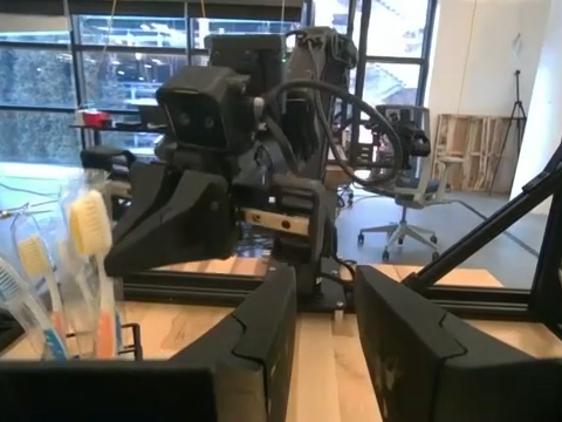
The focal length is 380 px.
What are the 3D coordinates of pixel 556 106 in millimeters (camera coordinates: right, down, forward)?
(2703, -1028, 3595)

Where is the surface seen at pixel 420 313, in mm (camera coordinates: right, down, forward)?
(28, 20, 74)

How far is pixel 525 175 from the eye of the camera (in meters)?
3.866

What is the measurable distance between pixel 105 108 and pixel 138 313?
4579mm

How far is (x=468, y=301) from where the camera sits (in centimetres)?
57.1

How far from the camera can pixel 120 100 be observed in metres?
4.482

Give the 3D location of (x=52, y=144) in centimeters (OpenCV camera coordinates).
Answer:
(-276.8, -80.1, 466.2)

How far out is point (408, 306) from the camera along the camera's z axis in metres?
0.077

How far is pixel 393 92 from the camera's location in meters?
4.073

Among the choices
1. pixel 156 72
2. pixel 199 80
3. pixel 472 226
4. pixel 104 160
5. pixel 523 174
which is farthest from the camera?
pixel 156 72

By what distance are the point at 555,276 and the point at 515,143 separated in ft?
13.956

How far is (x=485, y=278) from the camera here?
2.193 ft

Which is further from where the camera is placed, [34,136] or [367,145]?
[34,136]

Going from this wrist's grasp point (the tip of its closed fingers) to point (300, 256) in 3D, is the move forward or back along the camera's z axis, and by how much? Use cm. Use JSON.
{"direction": "forward", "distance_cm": 13.9}

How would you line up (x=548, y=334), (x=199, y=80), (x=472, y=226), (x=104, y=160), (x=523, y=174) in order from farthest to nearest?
(x=523, y=174), (x=472, y=226), (x=548, y=334), (x=104, y=160), (x=199, y=80)

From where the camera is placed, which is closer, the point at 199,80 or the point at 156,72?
the point at 199,80

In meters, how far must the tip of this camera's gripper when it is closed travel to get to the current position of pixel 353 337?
0.434

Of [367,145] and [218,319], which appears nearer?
[218,319]

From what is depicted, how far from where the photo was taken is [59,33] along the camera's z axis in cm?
434.3

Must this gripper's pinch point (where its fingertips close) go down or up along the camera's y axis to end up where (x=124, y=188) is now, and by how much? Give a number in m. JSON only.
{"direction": "up", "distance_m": 0.037}

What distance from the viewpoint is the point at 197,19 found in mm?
4187

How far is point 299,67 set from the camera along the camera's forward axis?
449 millimetres

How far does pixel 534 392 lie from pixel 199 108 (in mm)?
233

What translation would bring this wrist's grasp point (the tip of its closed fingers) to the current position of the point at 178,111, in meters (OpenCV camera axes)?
(-0.081, -0.085, 0.142)

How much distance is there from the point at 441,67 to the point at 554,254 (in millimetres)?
3990

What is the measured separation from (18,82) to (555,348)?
18.301ft

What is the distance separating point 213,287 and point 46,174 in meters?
4.775
